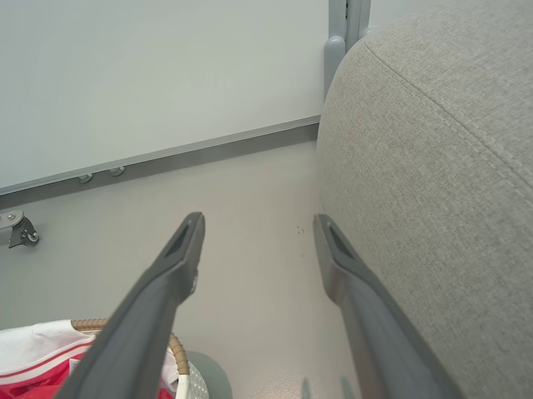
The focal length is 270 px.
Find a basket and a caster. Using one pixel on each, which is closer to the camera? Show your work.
Basket: pixel (190, 384), depth ~ 25.4 cm
Caster: pixel (25, 236), depth ~ 59.7 cm
Comparison: 25.4 < 59.7
Answer: basket
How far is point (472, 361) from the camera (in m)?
0.133
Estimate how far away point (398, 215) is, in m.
0.187
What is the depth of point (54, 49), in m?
0.469
